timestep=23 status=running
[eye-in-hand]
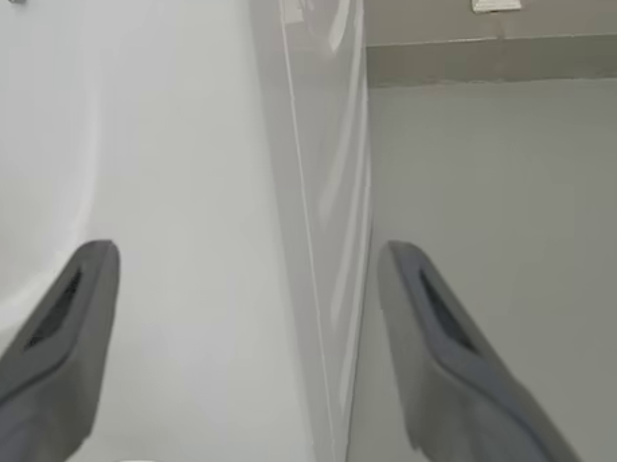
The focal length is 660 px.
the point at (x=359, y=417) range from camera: 57.9 cm
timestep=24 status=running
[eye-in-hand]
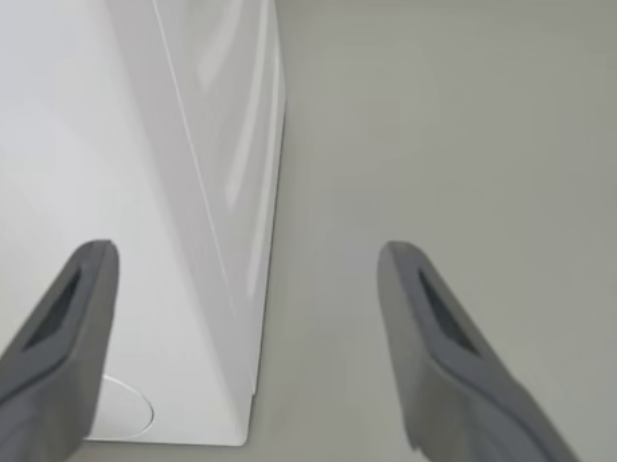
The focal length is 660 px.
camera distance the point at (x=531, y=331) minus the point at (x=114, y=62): 29.2 cm
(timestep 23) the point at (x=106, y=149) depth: 26.7 cm
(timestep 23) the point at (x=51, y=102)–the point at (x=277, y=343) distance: 15.8 cm
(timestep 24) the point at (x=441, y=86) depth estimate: 71.7 cm
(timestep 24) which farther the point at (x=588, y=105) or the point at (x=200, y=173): The point at (x=588, y=105)
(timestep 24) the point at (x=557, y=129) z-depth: 65.4 cm
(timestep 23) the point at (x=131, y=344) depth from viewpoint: 34.6 cm
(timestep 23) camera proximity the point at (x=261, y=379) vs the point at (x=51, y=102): The point at (x=51, y=102)
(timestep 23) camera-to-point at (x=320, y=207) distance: 36.4 cm
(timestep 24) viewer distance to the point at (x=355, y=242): 58.2 cm
